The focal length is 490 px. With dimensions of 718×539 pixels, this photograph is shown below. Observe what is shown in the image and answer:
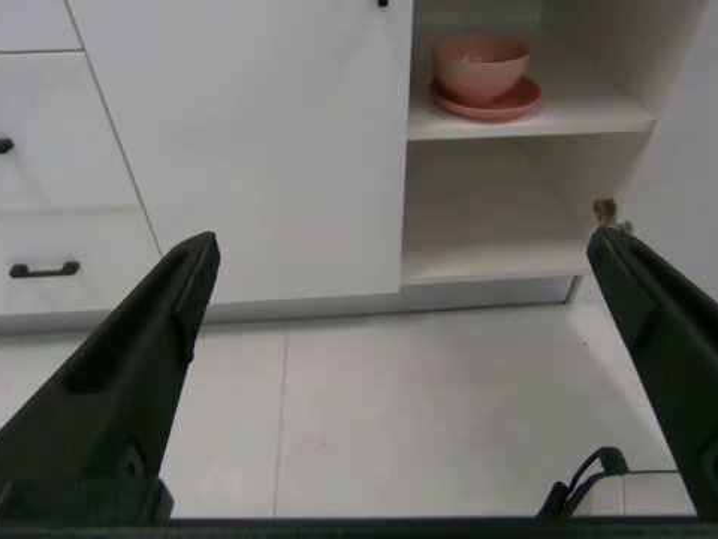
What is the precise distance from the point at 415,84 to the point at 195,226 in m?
0.411

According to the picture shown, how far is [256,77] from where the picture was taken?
617mm

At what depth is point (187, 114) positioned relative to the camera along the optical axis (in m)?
0.644

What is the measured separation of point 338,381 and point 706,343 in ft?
2.598

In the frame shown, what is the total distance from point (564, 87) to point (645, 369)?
2.627 ft

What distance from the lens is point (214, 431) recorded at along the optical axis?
0.793 metres

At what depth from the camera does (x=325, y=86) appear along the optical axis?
24.77 inches

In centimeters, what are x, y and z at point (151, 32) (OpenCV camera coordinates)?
(-23.8, -27.3, 58.0)

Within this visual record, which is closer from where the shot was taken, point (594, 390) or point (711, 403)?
point (711, 403)

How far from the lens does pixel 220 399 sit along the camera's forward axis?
0.835 metres

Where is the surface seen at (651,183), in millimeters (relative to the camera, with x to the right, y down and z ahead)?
(439, -129, 728)

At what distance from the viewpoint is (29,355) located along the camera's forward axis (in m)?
0.914

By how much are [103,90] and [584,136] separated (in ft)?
2.512

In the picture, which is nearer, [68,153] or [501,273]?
[68,153]

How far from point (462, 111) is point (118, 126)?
0.467 meters

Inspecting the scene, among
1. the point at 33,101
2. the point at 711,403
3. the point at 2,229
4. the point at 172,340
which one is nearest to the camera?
the point at 711,403

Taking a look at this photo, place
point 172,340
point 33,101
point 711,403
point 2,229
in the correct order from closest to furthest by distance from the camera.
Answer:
point 711,403, point 172,340, point 33,101, point 2,229

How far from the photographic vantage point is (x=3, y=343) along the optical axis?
3.068 ft

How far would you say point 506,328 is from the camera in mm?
916

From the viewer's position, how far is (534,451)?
75.5 cm

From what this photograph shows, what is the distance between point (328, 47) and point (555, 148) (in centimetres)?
57.2

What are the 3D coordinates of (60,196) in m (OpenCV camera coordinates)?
(-0.421, -0.102, 0.714)

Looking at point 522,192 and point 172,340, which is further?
point 522,192
